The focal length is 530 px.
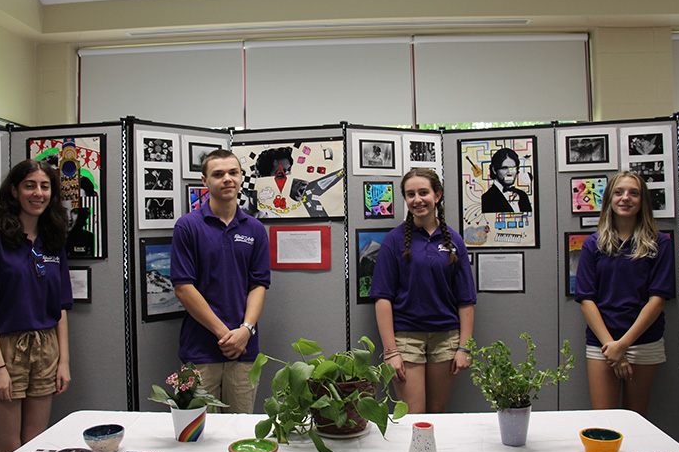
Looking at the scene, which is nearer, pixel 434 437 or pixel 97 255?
pixel 434 437

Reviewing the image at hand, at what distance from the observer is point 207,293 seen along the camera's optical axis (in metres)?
2.48

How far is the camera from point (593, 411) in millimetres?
1798

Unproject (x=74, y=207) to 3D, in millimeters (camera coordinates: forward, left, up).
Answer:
(2770, 1422, 99)

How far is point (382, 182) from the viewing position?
10.1ft

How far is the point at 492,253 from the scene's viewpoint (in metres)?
3.20

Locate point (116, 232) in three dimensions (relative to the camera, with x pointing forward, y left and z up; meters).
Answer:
(2.75, 1.18, -0.03)

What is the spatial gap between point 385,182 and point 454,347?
1.00 metres

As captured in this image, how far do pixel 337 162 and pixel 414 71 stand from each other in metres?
1.94

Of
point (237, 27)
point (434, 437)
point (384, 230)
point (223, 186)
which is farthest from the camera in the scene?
point (237, 27)

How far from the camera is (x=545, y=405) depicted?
3155mm

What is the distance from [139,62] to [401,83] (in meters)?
2.35

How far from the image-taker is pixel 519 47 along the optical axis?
4576 millimetres

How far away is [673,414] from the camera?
10.0ft

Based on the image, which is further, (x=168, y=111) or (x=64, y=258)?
(x=168, y=111)

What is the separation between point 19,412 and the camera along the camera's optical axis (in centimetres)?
234

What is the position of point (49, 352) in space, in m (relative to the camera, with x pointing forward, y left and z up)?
(2.39, 1.34, -0.58)

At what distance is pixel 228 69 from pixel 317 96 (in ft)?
2.71

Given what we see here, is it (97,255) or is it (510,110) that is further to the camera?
(510,110)

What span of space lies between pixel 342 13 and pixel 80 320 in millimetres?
3038

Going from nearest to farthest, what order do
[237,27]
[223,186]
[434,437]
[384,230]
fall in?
[434,437], [223,186], [384,230], [237,27]

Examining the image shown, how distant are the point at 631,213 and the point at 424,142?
1.15 m

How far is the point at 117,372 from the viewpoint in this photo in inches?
108
